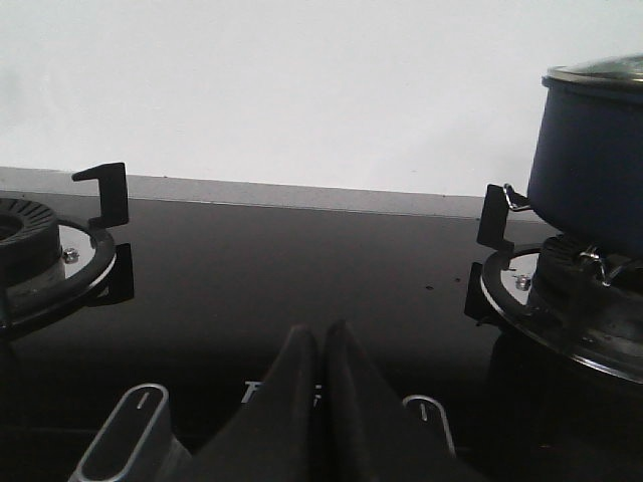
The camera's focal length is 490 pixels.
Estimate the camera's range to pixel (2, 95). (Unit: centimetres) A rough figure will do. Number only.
54

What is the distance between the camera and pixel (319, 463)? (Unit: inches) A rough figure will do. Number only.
4

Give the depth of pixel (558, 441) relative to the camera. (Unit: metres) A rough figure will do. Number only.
0.22

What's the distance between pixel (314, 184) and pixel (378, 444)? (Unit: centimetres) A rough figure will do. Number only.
52

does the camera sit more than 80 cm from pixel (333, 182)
no

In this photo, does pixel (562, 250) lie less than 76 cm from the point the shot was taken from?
yes

